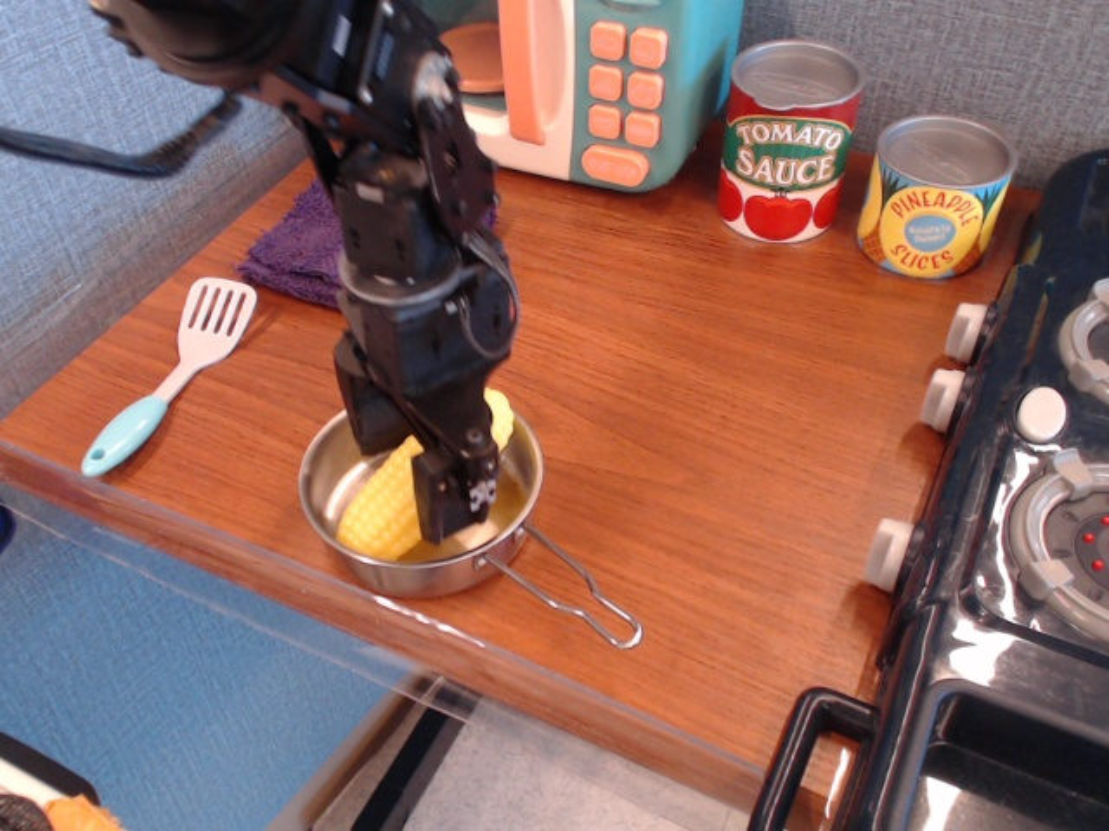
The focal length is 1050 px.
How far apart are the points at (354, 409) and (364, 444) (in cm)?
2.1
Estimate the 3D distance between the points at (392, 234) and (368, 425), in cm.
11.8
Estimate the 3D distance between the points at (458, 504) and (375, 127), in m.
0.162
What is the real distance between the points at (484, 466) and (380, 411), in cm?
6.9
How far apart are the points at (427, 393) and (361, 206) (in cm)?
7.4
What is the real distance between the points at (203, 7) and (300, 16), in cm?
2.2
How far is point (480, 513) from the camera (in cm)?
40.1
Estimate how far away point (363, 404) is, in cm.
41.2
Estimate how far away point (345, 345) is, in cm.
40.3
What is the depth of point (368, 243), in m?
0.328
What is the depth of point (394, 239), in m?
0.323
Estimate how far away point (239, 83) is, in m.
0.225
